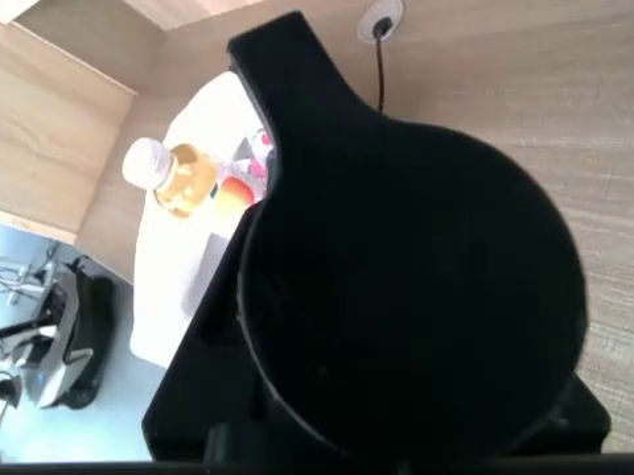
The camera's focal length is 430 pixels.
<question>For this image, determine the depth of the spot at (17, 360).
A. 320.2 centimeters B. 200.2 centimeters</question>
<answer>B</answer>
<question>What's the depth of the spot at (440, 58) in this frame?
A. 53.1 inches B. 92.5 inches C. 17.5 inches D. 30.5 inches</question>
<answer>C</answer>
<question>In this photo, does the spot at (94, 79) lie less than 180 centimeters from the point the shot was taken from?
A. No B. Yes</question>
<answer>B</answer>
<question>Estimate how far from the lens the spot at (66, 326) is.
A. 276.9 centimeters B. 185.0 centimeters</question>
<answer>B</answer>
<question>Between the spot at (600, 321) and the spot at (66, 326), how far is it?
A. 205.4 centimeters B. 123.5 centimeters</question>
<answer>A</answer>
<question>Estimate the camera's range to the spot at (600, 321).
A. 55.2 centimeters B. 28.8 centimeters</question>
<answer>B</answer>
